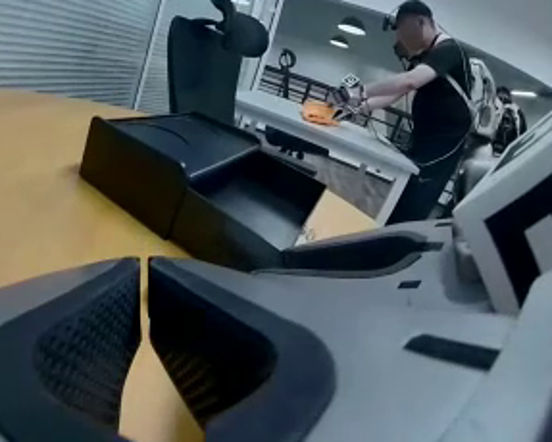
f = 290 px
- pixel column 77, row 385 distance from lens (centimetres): 7
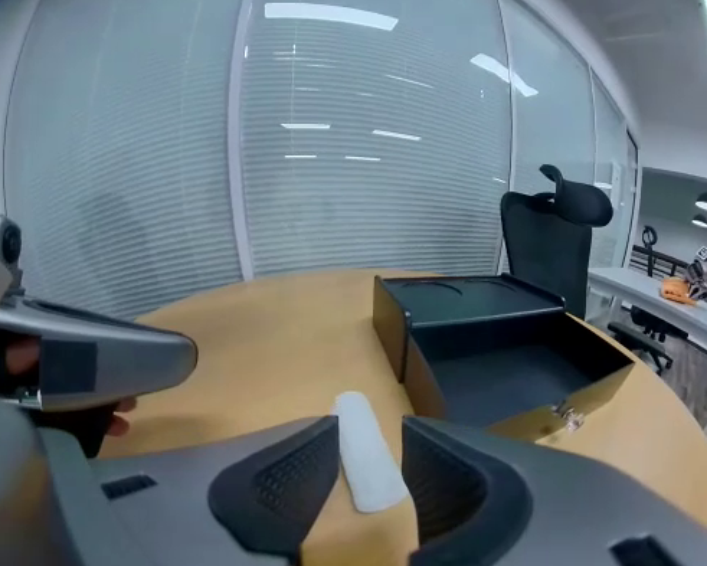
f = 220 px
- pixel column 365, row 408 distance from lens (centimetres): 17
